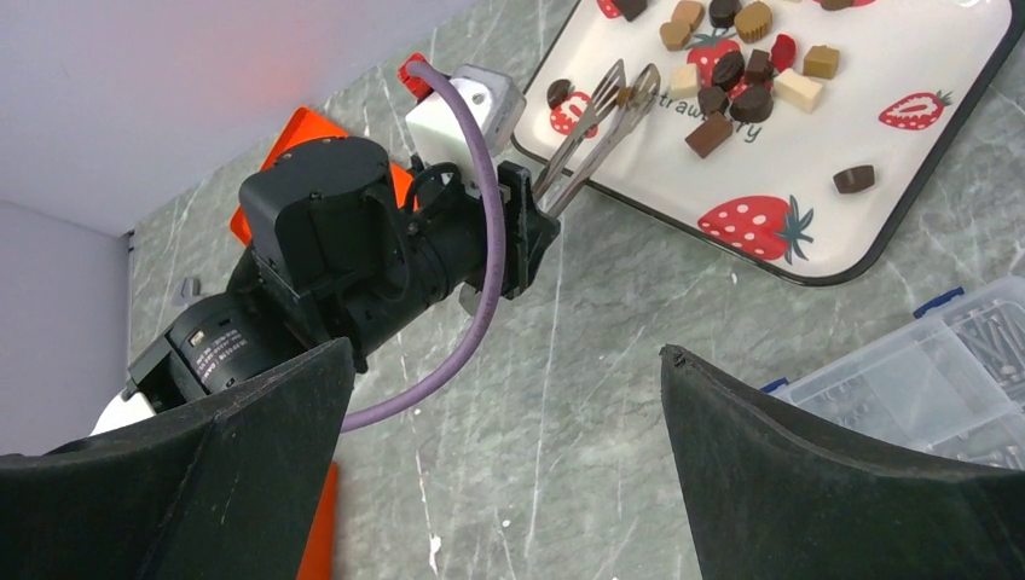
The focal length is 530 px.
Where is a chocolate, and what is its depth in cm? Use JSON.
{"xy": [752, 105], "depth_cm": 43.3}
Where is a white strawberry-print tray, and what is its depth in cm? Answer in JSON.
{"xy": [752, 198], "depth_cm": 43.2}
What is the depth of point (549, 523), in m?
0.453
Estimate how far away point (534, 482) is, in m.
0.467
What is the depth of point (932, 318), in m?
0.328
